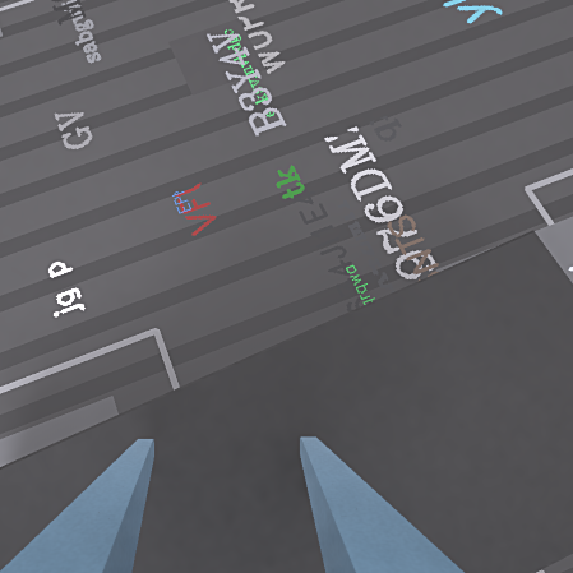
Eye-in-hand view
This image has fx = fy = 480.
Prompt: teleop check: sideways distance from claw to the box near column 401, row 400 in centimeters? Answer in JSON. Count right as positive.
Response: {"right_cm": 4.7}

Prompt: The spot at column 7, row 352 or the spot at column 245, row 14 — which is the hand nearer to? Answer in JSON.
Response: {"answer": "spot at column 7, row 352"}

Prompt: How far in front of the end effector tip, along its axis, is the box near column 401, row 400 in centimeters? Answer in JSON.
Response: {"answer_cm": 0.7}

